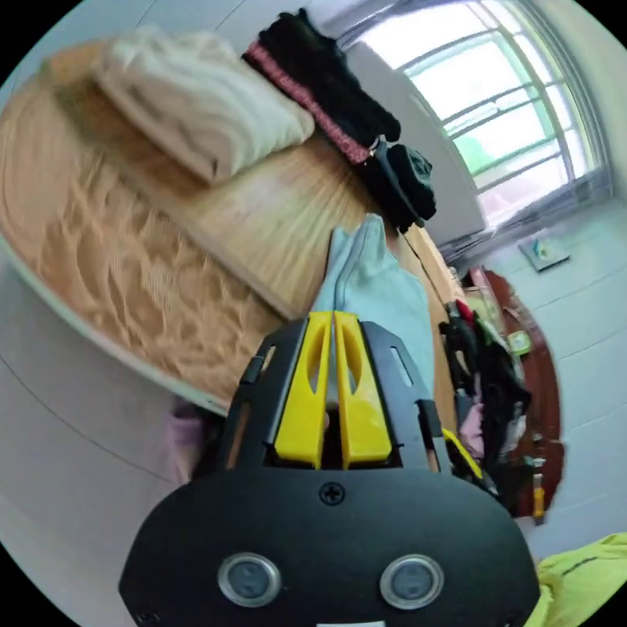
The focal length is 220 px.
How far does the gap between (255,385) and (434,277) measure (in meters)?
1.325

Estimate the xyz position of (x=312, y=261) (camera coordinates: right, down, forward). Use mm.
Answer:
(-2, -78, 335)

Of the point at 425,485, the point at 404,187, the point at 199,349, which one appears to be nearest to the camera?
the point at 425,485

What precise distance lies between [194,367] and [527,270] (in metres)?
3.042

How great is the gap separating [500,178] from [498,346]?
94.47 inches

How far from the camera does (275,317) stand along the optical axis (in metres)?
0.254

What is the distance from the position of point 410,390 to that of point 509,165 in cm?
326.6

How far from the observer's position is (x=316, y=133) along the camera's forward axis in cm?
62.9

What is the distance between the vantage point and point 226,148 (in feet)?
0.665

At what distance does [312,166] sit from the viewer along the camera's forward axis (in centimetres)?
48.5

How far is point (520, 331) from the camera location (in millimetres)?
1530

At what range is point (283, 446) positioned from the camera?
0.202ft

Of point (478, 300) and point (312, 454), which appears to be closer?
point (312, 454)

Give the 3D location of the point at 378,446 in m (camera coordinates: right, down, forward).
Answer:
(0.020, 0.041, 0.060)

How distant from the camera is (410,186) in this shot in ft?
2.333

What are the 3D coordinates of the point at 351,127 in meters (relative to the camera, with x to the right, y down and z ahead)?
(0.117, -0.632, 0.608)

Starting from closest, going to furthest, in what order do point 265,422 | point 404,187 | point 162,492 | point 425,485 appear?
point 425,485, point 265,422, point 162,492, point 404,187

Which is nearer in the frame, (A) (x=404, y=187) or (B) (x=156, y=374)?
(B) (x=156, y=374)

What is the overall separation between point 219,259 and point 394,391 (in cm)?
20.6

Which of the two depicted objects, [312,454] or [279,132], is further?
[279,132]

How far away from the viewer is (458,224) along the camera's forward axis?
7.655 feet

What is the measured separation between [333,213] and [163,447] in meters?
0.802

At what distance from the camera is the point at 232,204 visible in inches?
9.89
